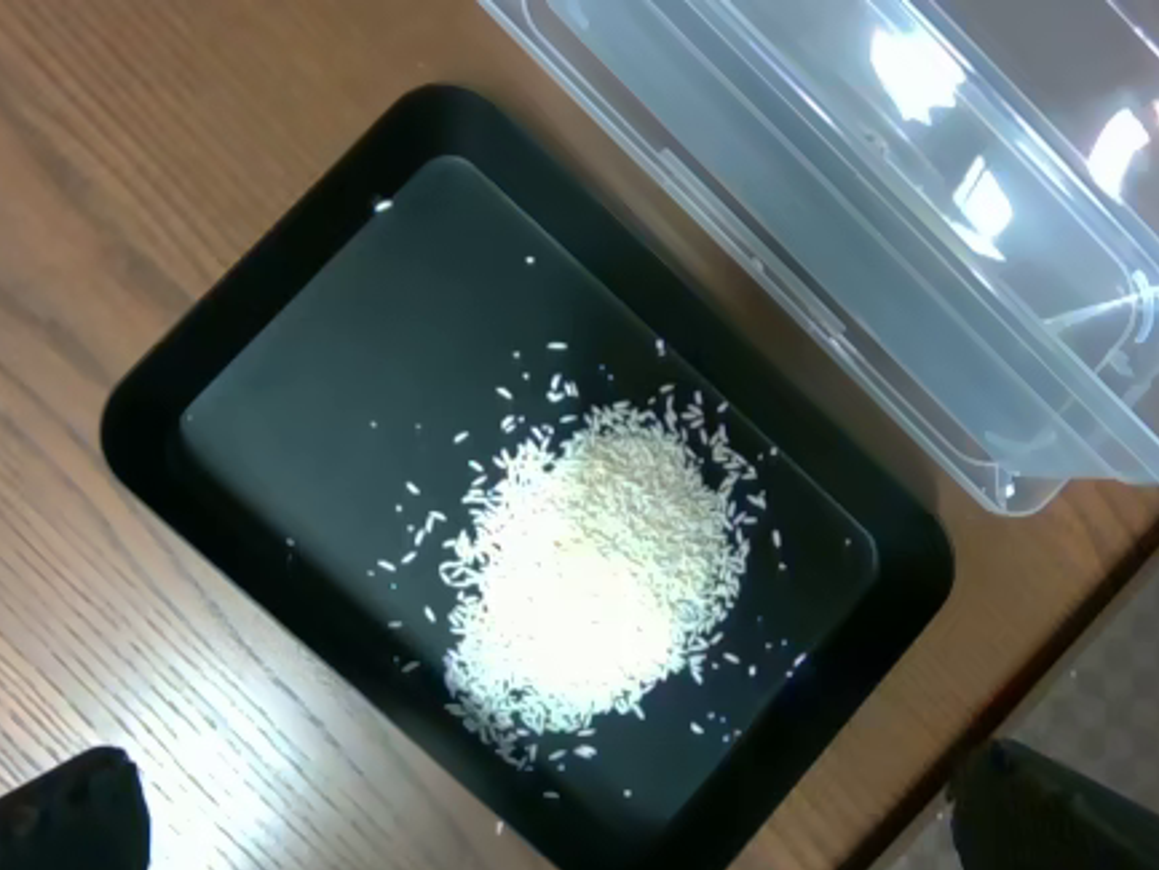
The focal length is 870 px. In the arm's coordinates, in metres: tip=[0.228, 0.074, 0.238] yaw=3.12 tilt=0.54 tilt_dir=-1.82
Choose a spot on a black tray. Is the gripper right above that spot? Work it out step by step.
Black tray: at (274, 376)
Going straight down, the gripper lands at: (458, 610)
Offset right in the image ≈ -0.073 m
Offset up in the image ≈ 0.090 m
Image right, in the arm's axes = (cos(yaw), sin(yaw)) = (cos(3.12), sin(3.12)) = (-1.000, 0.022)
Image up, in the arm's axes = (-sin(yaw), cos(yaw)) = (-0.022, -1.000)
Move = offset right * image right + offset up * image up = -0.073 * (-1.000, 0.022) + 0.090 * (-0.022, -1.000) = (0.071, -0.092) m
New position = tip + move = (0.228, 0.074) + (0.071, -0.092) = (0.299, -0.018) m
Distance to move = sqrt(0.071^2 + (-0.092)^2) = 0.116 m
Lined up (within 0.02 m)? 0.116 >= 0.02, so no
